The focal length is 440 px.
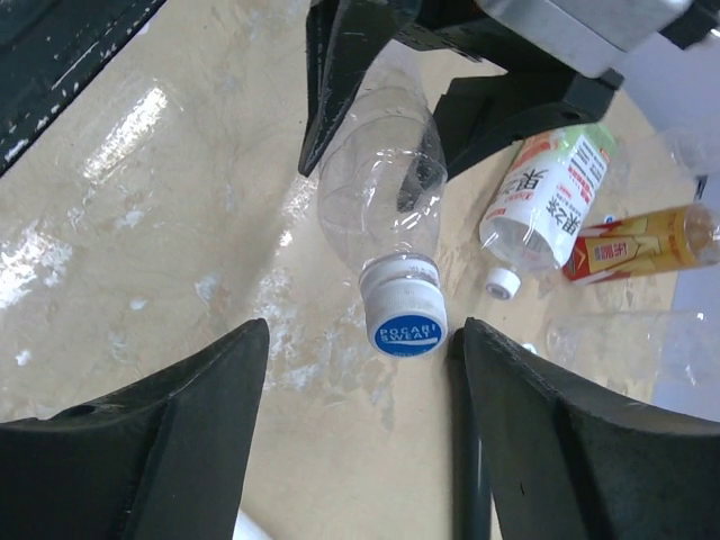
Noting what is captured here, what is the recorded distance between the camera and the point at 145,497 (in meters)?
0.069

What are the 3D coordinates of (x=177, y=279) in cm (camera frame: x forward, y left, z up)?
(31.6, 13.7, -0.2)

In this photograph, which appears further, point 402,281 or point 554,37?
point 402,281

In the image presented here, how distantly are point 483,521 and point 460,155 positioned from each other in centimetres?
33.4

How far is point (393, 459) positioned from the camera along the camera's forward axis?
1.268 feet

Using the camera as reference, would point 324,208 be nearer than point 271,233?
Yes

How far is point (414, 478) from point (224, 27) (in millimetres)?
415

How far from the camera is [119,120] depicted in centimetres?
30.8

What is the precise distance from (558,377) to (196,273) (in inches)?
11.22

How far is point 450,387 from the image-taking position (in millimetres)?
425

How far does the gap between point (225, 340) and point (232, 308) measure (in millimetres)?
220

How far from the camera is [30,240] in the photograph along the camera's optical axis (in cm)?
27.6

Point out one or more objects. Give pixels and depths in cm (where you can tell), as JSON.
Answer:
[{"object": "crumpled clear bottle", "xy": [383, 191]}, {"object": "blue-topped white plastic cap", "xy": [405, 321], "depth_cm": 15.6}]

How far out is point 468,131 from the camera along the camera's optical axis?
208 millimetres

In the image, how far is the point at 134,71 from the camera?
0.316 metres

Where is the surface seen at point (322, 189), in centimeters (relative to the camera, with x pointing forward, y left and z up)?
(20.4, 2.1, 4.0)

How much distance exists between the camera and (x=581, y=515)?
7.0 cm

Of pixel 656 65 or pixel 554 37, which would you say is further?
pixel 656 65
